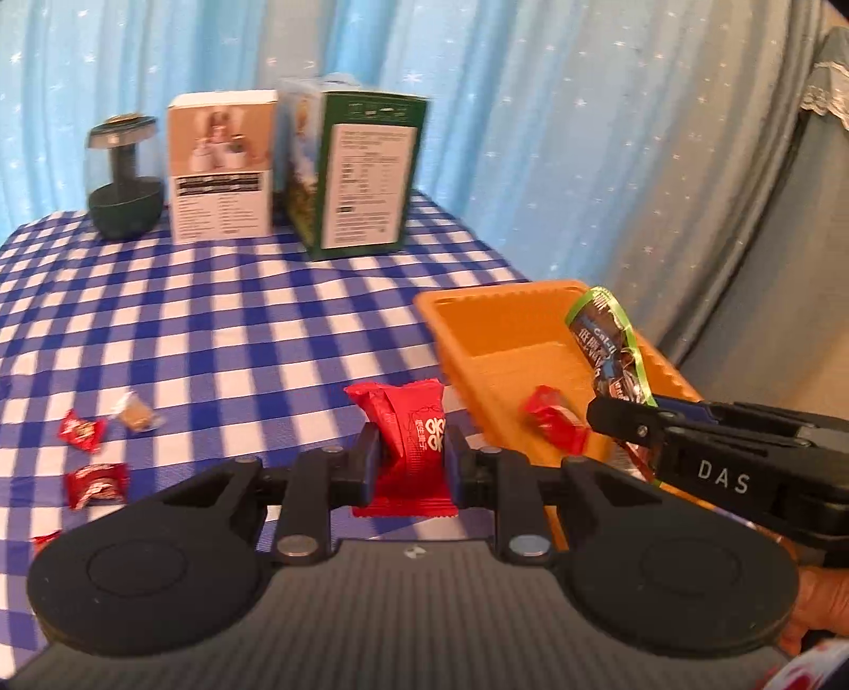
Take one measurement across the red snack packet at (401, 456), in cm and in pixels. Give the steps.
Physical size ≈ 5.2 cm
Edge pixels: (397, 386), (405, 517)
Apparent size = √((405 - 397)² + (517 - 386)²) = 131 px
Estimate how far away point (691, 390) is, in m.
0.301
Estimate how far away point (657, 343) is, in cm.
111.8
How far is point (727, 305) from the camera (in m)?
0.929
